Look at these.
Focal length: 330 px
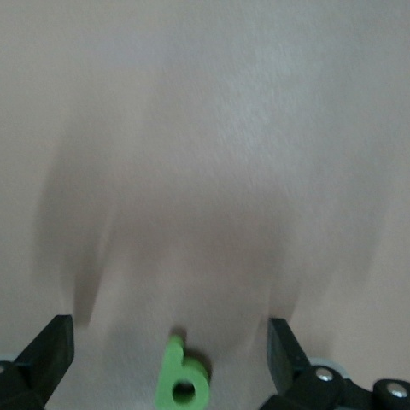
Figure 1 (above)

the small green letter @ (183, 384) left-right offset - 0.6cm right
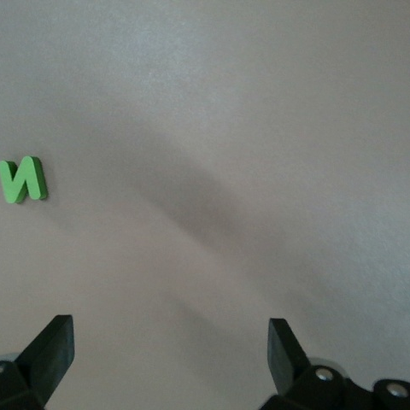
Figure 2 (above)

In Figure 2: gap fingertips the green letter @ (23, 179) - 16.2cm
